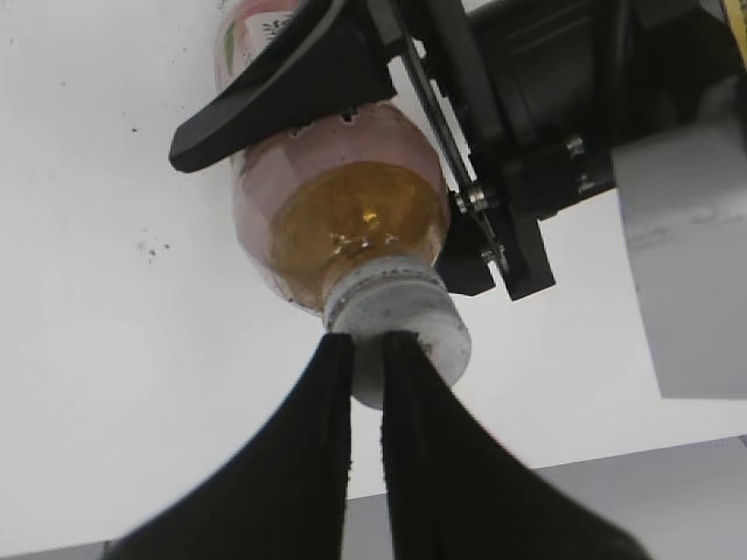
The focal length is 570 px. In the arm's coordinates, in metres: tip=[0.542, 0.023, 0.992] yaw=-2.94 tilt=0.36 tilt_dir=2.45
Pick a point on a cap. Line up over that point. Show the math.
Cap: at (403, 328)
Going straight down, the gripper lands at: (371, 378)
Offset right in the image ≈ 0.007 m
Offset up in the image ≈ 0.014 m
Image right, in the arm's axes = (cos(yaw), sin(yaw)) = (cos(-2.94), sin(-2.94)) = (-0.980, -0.200)
Image up, in the arm's axes = (-sin(yaw), cos(yaw)) = (0.200, -0.980)
Move = offset right · image right + offset up · image up = 0.007 · (-0.980, -0.200) + 0.014 · (0.200, -0.980) = (-0.004, -0.015) m
New position = tip + move = (0.542, 0.023) + (-0.004, -0.015) = (0.538, 0.008) m
Distance to move = √((-0.004)² + (-0.015)²) = 0.016 m
Lined up already (within 0.02 m)? 0.016 < 0.02, so yes
